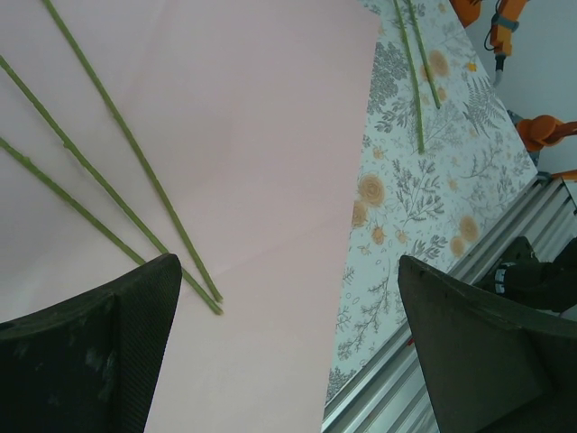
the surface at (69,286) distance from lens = 26.3 cm
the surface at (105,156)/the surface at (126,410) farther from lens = the surface at (105,156)
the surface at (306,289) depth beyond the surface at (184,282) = 5.5 cm
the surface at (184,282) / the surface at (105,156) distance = 12.5 cm
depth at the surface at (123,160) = 29.9 cm
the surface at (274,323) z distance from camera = 33.4 cm
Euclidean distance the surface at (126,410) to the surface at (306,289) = 26.6 cm
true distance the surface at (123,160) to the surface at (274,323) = 20.0 cm
